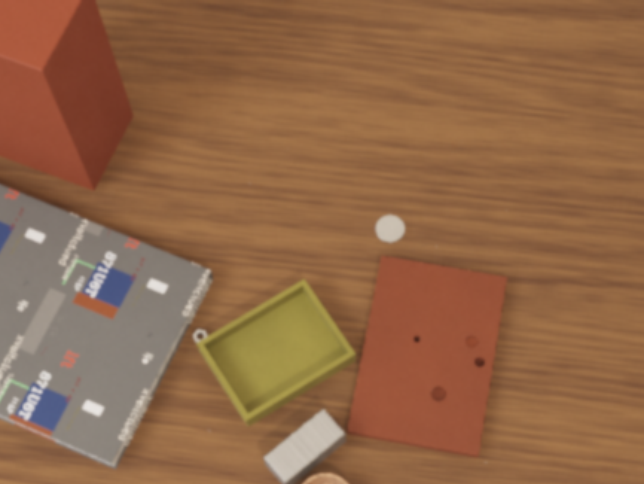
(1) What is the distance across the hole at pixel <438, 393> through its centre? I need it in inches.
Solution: 0.5
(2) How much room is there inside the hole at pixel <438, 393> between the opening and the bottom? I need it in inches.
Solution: 0.2
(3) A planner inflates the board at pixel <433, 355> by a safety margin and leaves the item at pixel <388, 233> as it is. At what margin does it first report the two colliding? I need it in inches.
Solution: 0.6
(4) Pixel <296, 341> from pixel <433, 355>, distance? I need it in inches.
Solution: 4.1
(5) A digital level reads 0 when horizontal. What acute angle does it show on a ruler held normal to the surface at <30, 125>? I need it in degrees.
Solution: 0
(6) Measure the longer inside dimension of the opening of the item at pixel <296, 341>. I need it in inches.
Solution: 3.5
